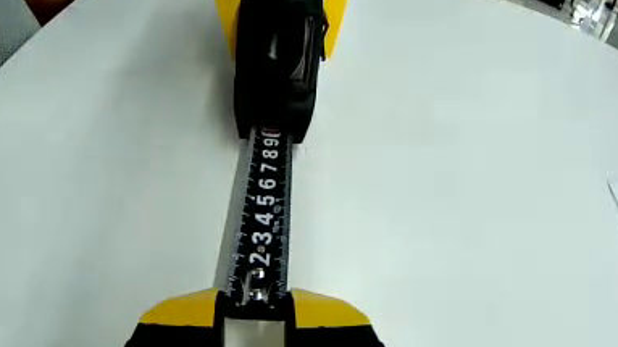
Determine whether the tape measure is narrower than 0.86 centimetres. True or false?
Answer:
false
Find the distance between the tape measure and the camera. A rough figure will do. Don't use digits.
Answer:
thirteen centimetres
